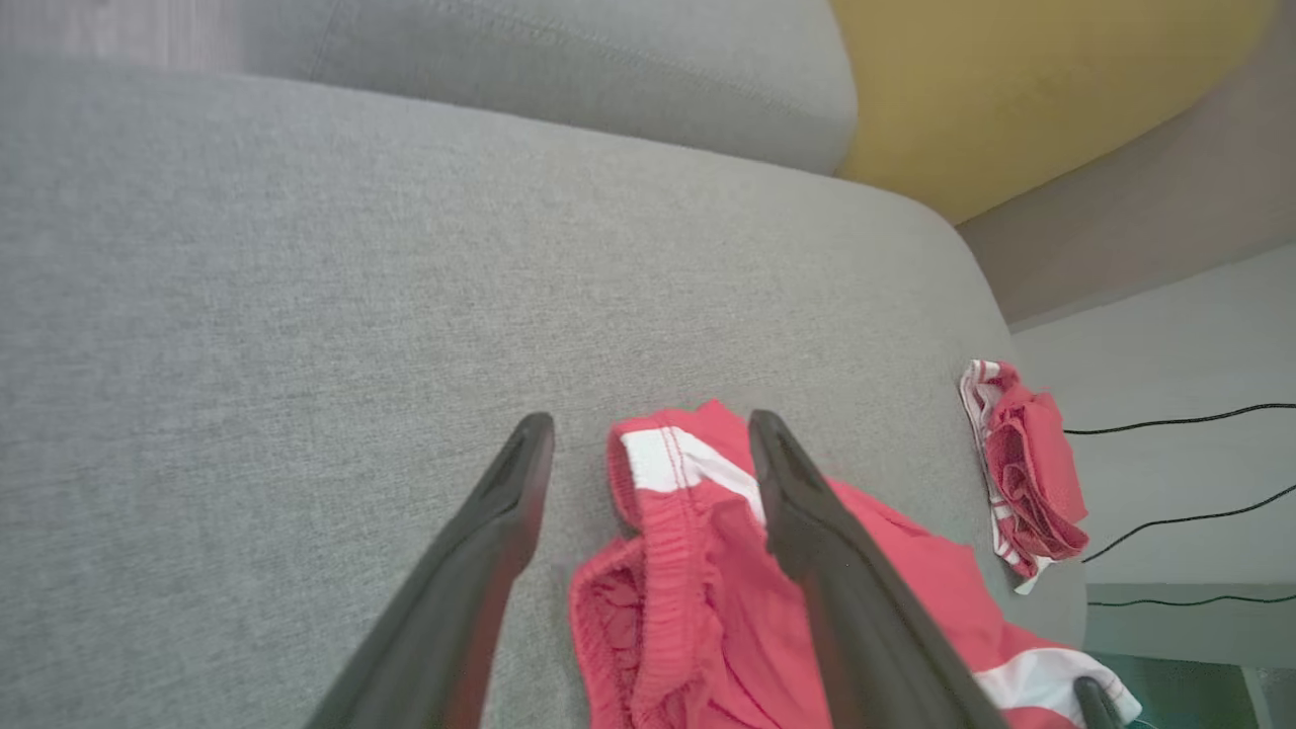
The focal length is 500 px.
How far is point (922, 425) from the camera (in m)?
0.344
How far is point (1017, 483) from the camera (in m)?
0.359
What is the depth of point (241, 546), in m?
0.137
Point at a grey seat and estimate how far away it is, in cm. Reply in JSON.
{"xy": [330, 274], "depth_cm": 17.5}
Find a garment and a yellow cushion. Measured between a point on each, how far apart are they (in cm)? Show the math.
Garment: pixel (1033, 482), depth: about 34.4 cm
Yellow cushion: pixel (1009, 87), depth: about 48.7 cm
Difference across the image: about 38.7 cm
Depth difference = 48.7 - 34.4 = 14.3 cm
Distance = sqrt(difference across the image^2 + depth difference^2) = sqrt(38.7^2 + 14.3^2) = 41.3 cm
